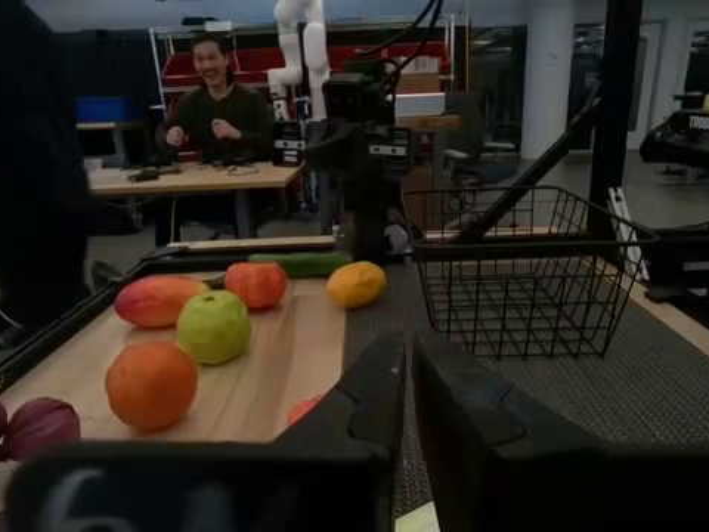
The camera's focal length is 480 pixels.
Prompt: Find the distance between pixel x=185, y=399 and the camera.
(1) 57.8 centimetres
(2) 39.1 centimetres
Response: (2)

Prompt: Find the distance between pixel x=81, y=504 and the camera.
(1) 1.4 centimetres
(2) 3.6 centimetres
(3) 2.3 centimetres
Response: (2)

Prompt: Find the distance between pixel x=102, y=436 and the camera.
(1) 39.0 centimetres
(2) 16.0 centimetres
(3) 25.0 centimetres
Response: (1)

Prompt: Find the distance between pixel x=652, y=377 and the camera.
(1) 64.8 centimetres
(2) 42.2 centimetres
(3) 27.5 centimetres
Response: (2)

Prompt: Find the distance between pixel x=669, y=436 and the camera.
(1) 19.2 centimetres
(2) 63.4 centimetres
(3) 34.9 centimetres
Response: (3)

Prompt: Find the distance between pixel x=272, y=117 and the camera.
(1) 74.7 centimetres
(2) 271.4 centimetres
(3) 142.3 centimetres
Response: (2)

